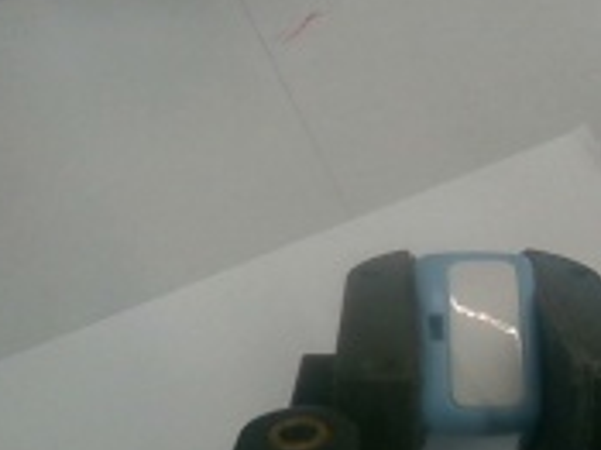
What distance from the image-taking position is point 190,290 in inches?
6.03

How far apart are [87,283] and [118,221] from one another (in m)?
0.01

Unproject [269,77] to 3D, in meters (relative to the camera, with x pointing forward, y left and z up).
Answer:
(0.180, 0.007, 0.034)

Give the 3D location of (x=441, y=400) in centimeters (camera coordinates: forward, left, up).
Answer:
(7.4, -1.4, -1.8)

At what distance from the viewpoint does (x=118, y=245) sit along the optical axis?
0.16 metres

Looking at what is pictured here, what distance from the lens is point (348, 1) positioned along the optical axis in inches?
7.51

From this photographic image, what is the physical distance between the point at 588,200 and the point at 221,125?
0.273ft

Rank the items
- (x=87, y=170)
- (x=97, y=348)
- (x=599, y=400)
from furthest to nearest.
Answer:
(x=87, y=170) → (x=97, y=348) → (x=599, y=400)

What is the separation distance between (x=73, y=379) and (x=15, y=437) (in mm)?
14

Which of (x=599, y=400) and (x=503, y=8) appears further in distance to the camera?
(x=503, y=8)

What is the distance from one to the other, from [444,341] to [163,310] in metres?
0.09

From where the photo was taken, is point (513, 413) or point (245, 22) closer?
point (513, 413)

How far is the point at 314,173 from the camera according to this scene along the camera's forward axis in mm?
165

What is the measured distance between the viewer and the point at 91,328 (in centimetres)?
15.1

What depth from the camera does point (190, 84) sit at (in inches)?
7.13

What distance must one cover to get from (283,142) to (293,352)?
50 mm

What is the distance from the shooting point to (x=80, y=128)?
0.581 ft

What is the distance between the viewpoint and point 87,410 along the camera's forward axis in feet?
0.47

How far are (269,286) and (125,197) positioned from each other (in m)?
0.04

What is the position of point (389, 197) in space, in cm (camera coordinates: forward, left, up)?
(16.0, -2.0, 0.6)

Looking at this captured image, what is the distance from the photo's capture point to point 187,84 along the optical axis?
18.1cm

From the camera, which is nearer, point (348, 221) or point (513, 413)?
point (513, 413)

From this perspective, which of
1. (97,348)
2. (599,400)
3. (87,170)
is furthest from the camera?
(87,170)
